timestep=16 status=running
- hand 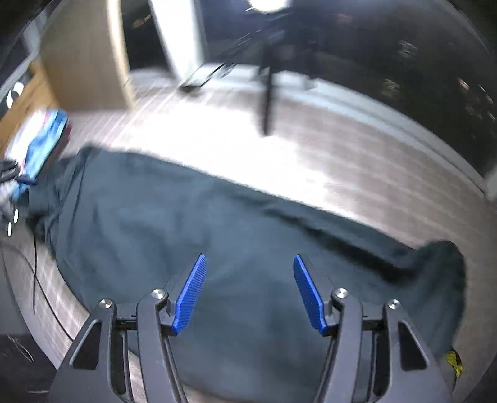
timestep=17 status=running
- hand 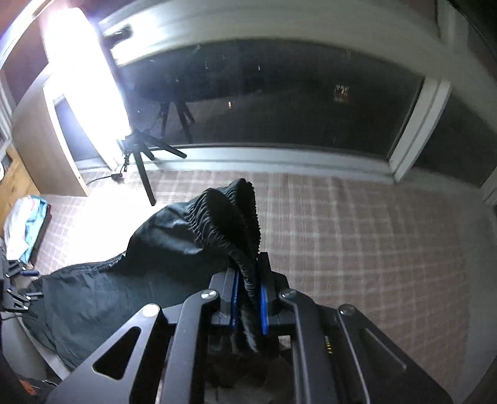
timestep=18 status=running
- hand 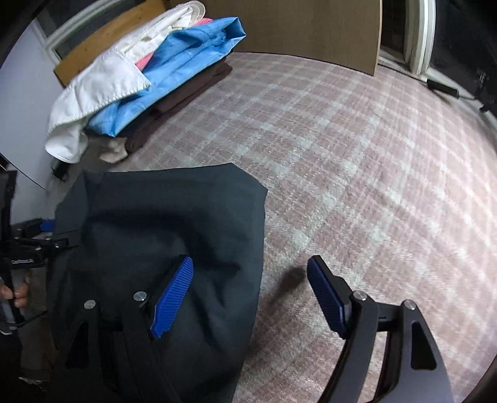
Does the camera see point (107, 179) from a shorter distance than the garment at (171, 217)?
no
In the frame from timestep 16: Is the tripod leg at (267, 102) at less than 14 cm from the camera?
no
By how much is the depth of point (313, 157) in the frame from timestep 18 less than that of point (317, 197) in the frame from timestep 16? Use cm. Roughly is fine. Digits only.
6
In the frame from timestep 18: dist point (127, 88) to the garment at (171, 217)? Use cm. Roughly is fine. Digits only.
14
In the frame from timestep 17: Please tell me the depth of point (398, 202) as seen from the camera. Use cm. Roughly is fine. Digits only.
40
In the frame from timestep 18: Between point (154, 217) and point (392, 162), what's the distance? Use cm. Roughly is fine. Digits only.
22
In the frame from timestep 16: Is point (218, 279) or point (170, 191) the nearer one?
point (218, 279)
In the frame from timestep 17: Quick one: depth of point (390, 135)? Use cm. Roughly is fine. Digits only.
37
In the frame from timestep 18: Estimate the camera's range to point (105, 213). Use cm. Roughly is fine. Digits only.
16
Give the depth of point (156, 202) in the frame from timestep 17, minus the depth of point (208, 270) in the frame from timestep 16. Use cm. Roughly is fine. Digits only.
25
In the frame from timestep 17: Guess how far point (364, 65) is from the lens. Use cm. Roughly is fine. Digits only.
25
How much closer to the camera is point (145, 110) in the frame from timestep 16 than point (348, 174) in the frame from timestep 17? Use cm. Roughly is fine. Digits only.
14
